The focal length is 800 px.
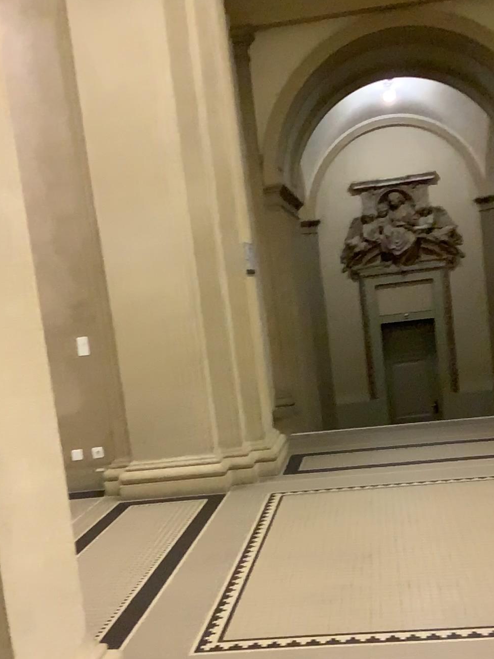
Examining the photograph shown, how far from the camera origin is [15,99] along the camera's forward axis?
271cm

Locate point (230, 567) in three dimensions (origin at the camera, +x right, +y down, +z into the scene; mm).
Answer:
(-87, 1253, 4183)

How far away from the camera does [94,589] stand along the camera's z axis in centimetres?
406

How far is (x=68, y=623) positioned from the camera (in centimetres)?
269

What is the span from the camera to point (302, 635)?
3253 mm

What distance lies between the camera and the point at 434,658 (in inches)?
114

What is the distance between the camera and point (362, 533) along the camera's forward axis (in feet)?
14.8

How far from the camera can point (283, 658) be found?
3.07 metres

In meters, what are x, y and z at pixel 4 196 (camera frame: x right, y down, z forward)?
(-0.74, -0.40, 2.50)

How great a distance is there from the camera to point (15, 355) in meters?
2.58

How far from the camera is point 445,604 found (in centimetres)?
335

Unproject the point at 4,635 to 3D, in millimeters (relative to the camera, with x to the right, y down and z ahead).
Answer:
(-703, 885, 2315)
